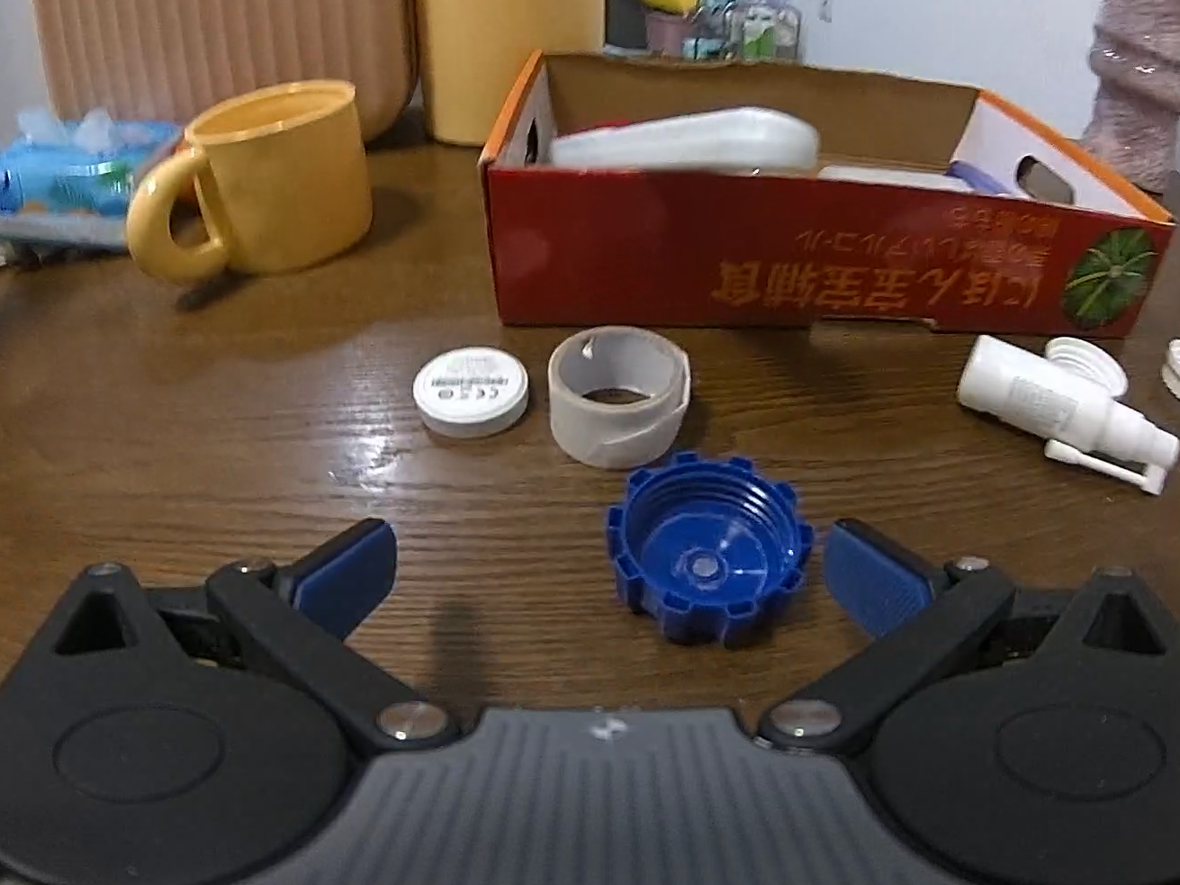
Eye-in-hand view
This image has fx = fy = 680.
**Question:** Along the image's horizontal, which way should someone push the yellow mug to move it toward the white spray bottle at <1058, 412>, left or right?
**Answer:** Right

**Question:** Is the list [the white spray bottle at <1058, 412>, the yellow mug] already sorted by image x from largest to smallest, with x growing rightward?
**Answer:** Yes

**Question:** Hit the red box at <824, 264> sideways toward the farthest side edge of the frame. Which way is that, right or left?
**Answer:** Left

